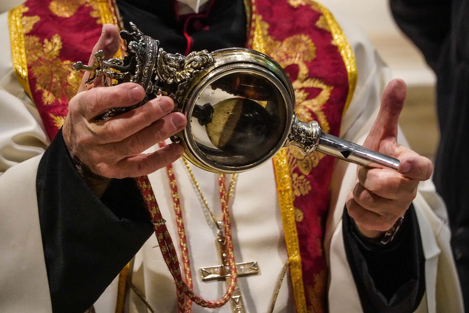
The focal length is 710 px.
longest dimension the silver reliquary frame @ <223, 105>
(a) 74 cm
(b) 152 cm
(c) 36 cm
(c) 36 cm
Ignore everything else; how wide is the silver reliquary frame @ <223, 105>?
(a) 22 cm
(b) 14 cm
(b) 14 cm
Next, the distance between the red and gold braided cord @ <171, 249> and the silver reliquary frame @ <223, 105>.
(a) 20 cm
(b) 70 cm
(c) 38 cm
(a) 20 cm
